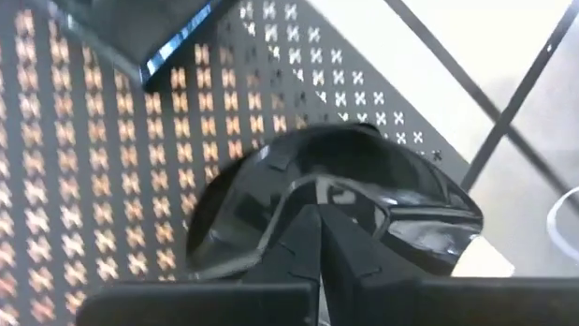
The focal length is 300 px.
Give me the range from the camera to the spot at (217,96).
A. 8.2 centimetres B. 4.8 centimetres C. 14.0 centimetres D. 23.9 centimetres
C
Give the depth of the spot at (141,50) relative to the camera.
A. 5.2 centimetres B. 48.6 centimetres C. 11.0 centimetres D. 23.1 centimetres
C
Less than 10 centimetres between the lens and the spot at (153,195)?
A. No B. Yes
A
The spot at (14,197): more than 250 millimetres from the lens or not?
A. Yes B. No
B
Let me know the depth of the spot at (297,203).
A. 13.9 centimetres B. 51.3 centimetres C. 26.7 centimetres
A
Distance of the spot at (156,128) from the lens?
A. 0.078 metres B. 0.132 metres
B
